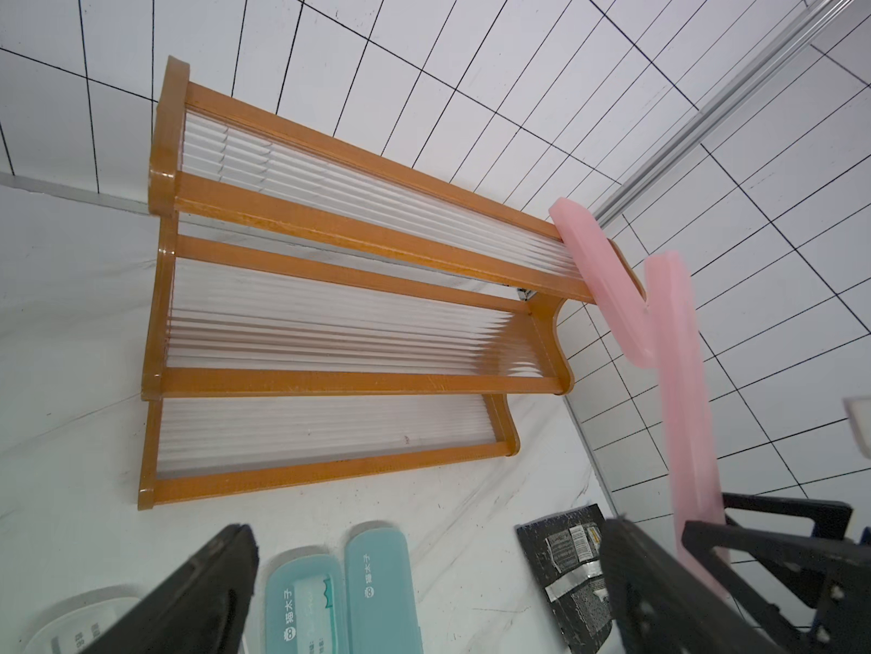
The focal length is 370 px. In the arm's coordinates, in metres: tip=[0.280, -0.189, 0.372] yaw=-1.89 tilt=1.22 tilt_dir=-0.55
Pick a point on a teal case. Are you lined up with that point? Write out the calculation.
Teal case: pixel (383, 614)
Going straight down, the gripper lands at: (203, 617)
Offset right in the image: about 0.176 m
Offset up in the image: about 0.006 m
Image right, in the arm's axes = (cos(yaw), sin(yaw)) = (cos(-1.89), sin(-1.89)) = (-0.314, -0.949)
Image up, in the arm's axes = (-sin(yaw), cos(yaw)) = (0.949, -0.314)
Move = offset right * image right + offset up * image up = 0.176 * (-0.314, -0.949) + 0.006 * (0.949, -0.314) = (-0.050, -0.169) m
Goal = tip + move = (0.280, -0.189) + (-0.050, -0.169) = (0.230, -0.358) m
Distance to move = sqrt((-0.050)^2 + (-0.169)^2) = 0.176 m
Lined up (within 0.02 m)? 0.176 >= 0.02, so no
